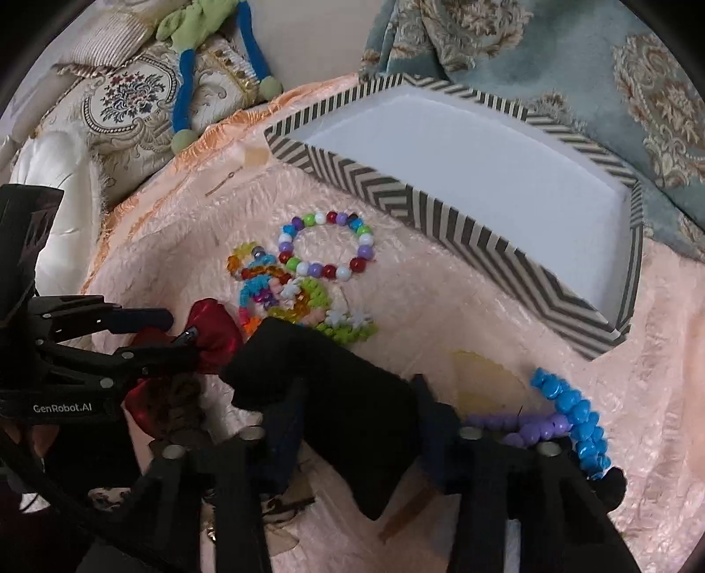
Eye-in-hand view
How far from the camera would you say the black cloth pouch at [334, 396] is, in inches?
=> 4.3
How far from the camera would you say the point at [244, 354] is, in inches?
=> 5.0
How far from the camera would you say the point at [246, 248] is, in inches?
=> 7.5
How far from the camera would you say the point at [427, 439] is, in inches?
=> 3.2
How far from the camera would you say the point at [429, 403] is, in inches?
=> 3.8
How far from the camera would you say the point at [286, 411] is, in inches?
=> 3.6
